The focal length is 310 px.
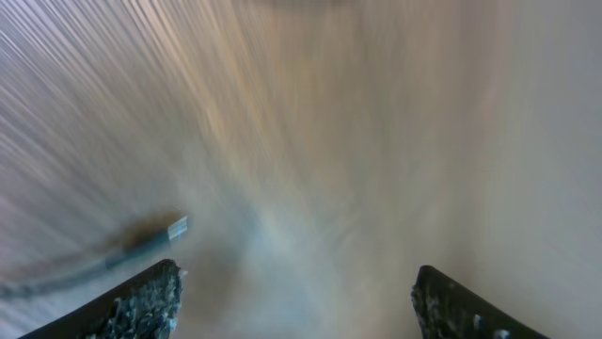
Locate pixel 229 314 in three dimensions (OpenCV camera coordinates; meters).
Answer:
(-0.062, 0.124, 0.262)

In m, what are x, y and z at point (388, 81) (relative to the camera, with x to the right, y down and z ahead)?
(0.077, -0.078, 0.269)

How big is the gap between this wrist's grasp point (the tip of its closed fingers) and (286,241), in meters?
0.176

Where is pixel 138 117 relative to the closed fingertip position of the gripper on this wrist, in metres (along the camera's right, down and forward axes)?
(-0.086, -0.062, 0.066)

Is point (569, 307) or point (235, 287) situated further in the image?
point (569, 307)

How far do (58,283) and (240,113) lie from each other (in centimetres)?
14.2

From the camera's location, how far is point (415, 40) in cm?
26.8

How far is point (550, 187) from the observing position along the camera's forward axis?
47.5 cm

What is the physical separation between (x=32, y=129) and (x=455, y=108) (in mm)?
377

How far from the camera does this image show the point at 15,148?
5.38 inches

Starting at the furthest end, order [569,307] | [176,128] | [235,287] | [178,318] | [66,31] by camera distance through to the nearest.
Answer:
[569,307] → [235,287] → [178,318] → [176,128] → [66,31]

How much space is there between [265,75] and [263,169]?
67mm

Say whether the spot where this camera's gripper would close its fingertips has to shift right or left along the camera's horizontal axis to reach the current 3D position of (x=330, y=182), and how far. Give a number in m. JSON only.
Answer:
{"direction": "right", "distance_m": 0.027}

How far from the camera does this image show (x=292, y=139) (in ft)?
0.754

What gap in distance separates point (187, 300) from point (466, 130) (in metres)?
0.370

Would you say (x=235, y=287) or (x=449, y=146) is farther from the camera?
(x=449, y=146)

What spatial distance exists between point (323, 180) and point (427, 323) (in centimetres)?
18.5

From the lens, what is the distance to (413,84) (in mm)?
290

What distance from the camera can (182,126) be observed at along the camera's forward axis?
0.582 ft

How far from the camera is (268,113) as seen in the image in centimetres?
20.8

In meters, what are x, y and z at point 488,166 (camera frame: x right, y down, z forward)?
(0.298, -0.007, 0.483)

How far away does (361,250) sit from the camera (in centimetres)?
35.0

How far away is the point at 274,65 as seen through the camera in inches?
7.76

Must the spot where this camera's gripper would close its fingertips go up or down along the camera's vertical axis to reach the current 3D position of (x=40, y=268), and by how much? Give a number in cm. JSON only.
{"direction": "down", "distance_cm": 1.9}

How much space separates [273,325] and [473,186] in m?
0.370

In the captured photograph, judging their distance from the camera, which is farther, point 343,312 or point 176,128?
point 343,312

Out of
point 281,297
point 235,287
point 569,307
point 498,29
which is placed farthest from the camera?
point 569,307
